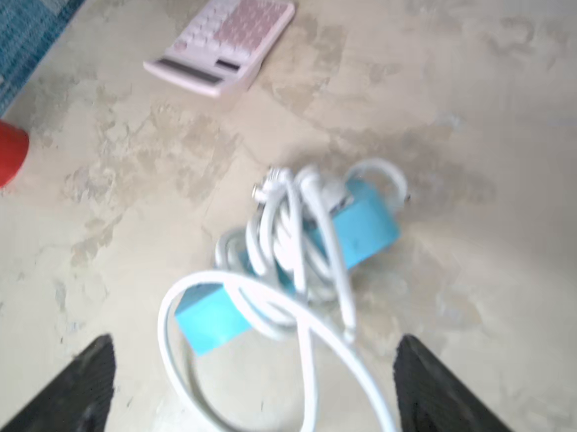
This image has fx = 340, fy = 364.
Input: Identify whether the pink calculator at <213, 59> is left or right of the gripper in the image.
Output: left
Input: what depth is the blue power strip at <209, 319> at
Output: ~22.2 cm
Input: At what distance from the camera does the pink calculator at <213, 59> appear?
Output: ~36.2 cm
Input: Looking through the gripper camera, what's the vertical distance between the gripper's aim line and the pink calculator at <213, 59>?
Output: up: 2.3 cm
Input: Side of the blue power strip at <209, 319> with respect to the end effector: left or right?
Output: left
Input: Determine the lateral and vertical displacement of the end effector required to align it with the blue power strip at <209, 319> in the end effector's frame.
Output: left: 3.2 cm, down: 9.6 cm
